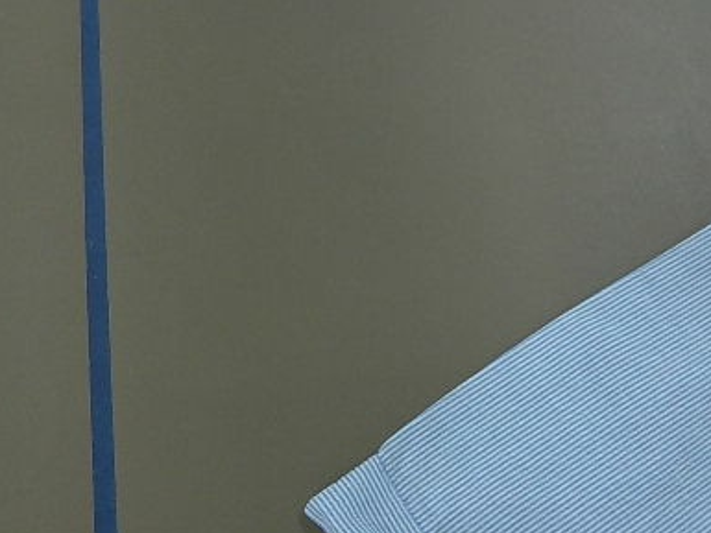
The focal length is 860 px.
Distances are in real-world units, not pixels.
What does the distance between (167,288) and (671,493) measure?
26.6 centimetres

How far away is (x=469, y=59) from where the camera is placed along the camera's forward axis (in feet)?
1.617

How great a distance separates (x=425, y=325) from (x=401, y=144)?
10.3cm

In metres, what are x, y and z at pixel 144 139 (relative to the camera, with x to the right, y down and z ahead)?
(-0.112, -0.067, 0.460)

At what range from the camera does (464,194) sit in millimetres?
462

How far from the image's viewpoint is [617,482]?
40.7 cm

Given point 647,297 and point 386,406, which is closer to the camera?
point 386,406

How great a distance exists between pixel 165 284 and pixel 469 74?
20.7 cm

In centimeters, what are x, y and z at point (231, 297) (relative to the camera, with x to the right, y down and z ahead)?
(-6.2, 1.6, 43.1)

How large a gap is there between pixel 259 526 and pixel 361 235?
6.09 inches

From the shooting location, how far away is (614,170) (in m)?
0.474

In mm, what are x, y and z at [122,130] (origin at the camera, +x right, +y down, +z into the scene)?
(-123, -72, 461)

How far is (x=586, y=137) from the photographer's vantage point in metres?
0.480

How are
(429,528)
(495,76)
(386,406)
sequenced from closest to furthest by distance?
1. (429,528)
2. (386,406)
3. (495,76)

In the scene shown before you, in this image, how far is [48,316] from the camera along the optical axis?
0.421 meters

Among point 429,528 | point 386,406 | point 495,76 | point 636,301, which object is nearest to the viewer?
point 429,528

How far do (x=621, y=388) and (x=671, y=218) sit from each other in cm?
10.3

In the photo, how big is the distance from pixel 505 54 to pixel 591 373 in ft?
0.627

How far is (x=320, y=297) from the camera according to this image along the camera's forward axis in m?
0.435

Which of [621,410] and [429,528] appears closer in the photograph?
[429,528]

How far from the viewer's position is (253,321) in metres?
0.427

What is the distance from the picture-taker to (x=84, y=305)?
424 mm

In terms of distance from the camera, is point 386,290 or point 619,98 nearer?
point 386,290
